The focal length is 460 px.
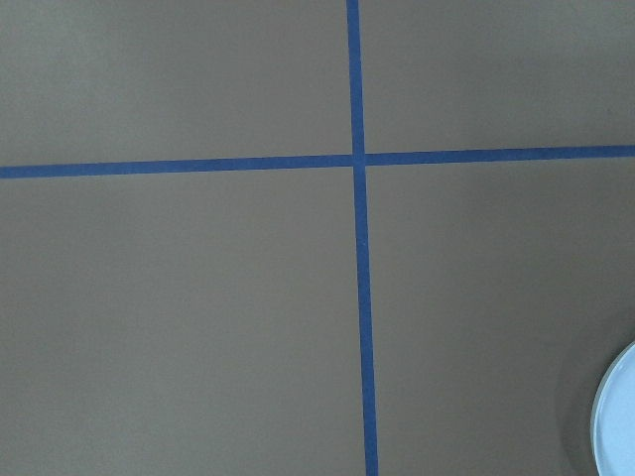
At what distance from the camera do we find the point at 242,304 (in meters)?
0.365

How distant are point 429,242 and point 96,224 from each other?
26.5 cm

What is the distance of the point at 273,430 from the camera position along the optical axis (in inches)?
14.22

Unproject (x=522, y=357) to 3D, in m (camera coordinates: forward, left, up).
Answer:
(0.362, -0.160, -0.092)

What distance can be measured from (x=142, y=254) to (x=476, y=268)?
0.266m

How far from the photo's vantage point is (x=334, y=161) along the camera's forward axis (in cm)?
36.9

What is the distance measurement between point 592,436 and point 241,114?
1.219 ft

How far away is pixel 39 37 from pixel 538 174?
16.50 inches

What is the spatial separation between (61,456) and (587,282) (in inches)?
17.24

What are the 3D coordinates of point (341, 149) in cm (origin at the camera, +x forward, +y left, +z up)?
(37.0, -1.9, 7.3)

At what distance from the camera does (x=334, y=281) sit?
14.39 inches

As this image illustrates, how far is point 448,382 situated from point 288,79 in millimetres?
272

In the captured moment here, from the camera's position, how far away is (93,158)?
1.218 ft

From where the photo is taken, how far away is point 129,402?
14.30 inches

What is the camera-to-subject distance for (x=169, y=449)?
1.185 ft

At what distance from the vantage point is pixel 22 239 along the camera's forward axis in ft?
1.211

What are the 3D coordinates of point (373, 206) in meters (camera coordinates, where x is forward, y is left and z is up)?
(0.368, -0.044, 0.027)

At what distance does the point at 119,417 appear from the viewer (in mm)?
363
